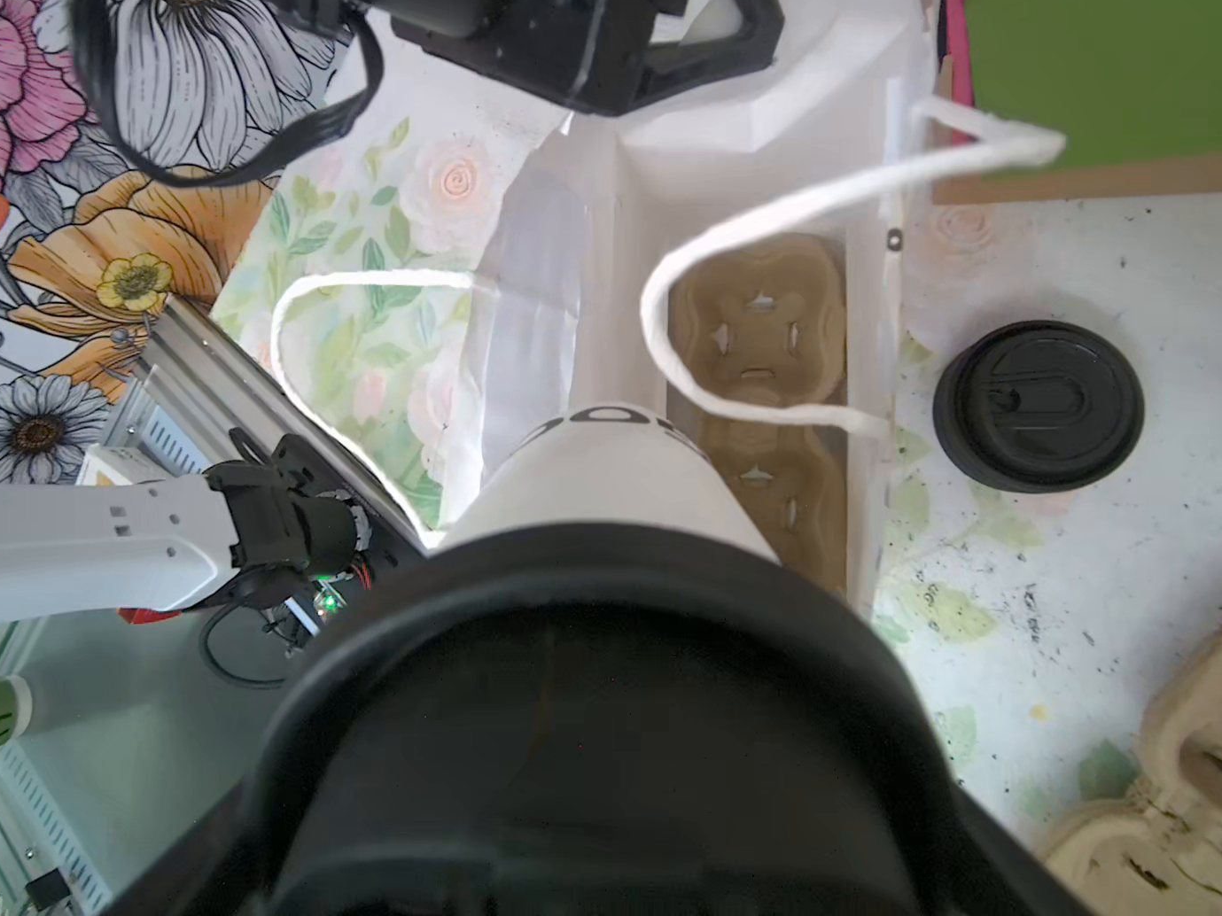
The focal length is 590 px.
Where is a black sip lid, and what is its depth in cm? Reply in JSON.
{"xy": [1040, 397], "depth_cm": 31.4}
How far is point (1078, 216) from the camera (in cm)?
36.0
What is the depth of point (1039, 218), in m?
0.37
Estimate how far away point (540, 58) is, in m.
0.12
